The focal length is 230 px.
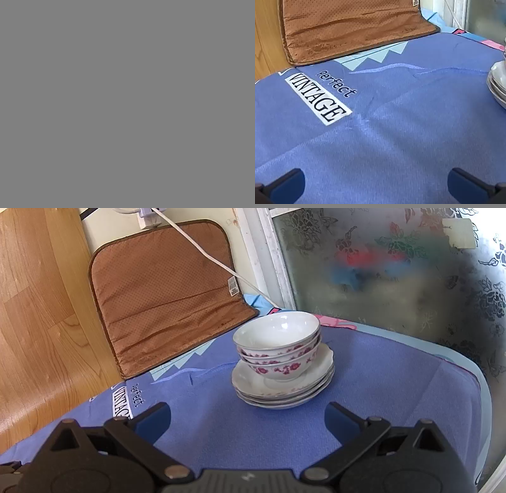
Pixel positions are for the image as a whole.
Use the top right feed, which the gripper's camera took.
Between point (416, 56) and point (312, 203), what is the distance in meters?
0.29

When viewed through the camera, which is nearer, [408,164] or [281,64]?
[408,164]

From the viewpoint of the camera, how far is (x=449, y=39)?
1.507ft

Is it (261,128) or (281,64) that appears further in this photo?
(281,64)

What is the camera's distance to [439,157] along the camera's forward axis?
0.19m

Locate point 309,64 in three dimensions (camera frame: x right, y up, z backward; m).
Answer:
(-0.125, 0.067, -0.393)

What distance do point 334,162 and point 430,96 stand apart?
0.14m

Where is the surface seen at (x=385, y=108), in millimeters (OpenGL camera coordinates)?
(6, -7, -254)

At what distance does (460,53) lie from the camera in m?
0.39

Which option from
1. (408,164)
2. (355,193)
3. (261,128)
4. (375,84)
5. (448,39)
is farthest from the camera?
(448,39)

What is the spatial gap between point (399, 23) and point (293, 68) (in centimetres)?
28.5

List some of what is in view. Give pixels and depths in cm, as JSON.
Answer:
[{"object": "blue cloth", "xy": [373, 127], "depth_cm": 22.9}]

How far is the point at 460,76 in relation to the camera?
12.15 inches

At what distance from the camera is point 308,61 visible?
0.39 m

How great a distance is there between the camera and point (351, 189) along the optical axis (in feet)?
0.56

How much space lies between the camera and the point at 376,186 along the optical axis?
0.17 metres

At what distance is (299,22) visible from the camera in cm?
41.1

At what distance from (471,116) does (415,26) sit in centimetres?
35.9
